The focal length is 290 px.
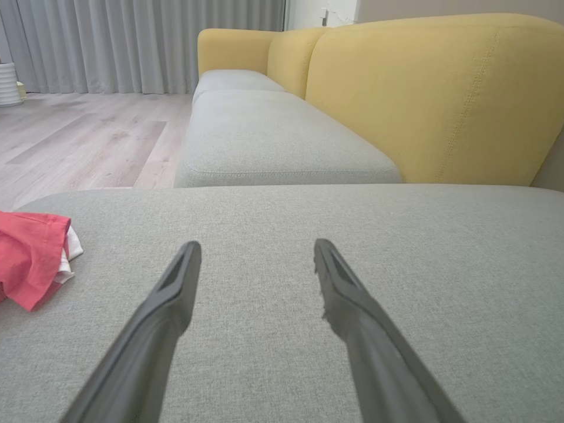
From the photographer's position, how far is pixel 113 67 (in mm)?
3196

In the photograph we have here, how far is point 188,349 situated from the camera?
213mm

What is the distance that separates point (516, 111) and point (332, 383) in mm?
721

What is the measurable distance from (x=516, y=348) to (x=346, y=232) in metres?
0.190

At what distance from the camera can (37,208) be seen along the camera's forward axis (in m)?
0.388

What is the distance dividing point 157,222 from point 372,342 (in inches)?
13.59

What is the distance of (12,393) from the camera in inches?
6.70

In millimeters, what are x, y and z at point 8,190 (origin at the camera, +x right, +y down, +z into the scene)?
(-1200, -95, 1128)

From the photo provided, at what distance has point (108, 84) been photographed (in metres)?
3.255

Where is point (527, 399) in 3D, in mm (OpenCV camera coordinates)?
(185, 142, 214)

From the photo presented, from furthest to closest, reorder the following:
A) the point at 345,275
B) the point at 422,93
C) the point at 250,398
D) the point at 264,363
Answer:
the point at 422,93 > the point at 264,363 > the point at 250,398 > the point at 345,275

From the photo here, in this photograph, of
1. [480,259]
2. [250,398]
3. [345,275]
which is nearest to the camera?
[345,275]

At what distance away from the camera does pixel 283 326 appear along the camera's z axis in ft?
0.786

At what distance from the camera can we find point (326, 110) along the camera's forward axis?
132.4 centimetres

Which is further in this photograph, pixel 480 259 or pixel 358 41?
pixel 358 41

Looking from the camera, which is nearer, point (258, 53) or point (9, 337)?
point (9, 337)

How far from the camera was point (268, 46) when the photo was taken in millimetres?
2603

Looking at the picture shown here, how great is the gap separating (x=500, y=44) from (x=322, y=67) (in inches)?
34.99

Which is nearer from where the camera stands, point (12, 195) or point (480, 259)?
point (480, 259)

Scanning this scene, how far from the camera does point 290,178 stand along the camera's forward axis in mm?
669

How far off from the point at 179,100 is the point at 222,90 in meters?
1.946

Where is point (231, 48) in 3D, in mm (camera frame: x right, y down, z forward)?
(-460, -1472, 2596)

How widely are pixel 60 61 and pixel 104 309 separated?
13.359 ft
